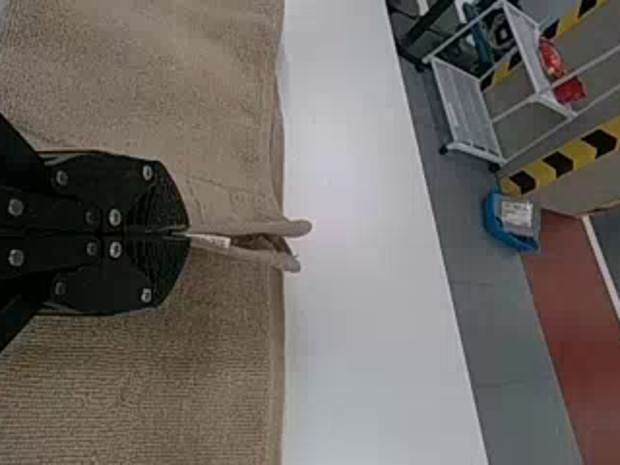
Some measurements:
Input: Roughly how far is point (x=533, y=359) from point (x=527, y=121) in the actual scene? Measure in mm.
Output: I'd say 1145 millimetres.
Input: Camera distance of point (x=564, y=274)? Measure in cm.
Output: Its depth is about 220.2 centimetres.
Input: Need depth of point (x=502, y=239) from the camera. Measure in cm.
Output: About 194.2 centimetres from the camera.
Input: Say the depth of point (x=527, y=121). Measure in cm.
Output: Roughly 203.8 centimetres from the viewpoint.
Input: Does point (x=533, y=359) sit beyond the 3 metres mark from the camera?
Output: no
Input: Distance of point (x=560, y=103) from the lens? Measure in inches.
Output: It's roughly 68.5 inches from the lens.
